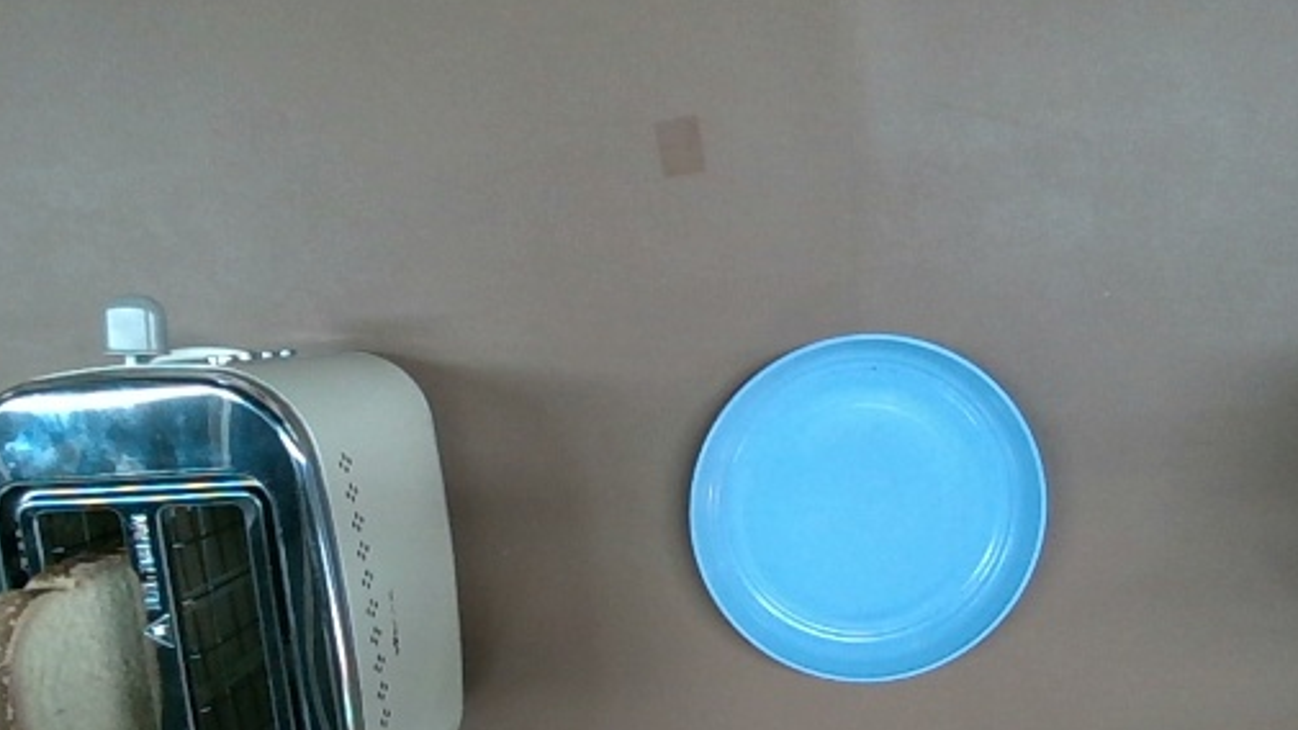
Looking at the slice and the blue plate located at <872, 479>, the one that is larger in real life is the blue plate.
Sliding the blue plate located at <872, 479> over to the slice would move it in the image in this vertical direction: down.
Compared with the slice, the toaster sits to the right in the photo.
